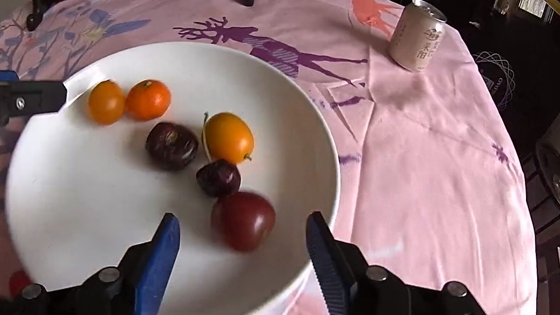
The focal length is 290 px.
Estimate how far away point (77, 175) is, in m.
0.20
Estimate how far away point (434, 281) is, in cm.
17.3
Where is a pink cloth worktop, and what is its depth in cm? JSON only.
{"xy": [426, 168], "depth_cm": 23.6}
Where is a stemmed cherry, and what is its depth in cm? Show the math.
Pixel: (218, 178)
Edge pixels: (199, 187), (238, 171)
Apparent span = √((238 − 199)² + (187 − 171)²) = 42 px
Real span ≈ 2.9 cm
Depth = focal length × real span / apparent span = 290 × 2.9 / 42 = 20.0 cm
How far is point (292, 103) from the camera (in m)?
0.24
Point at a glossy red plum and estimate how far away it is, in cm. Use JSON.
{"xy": [243, 221], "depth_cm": 16.2}
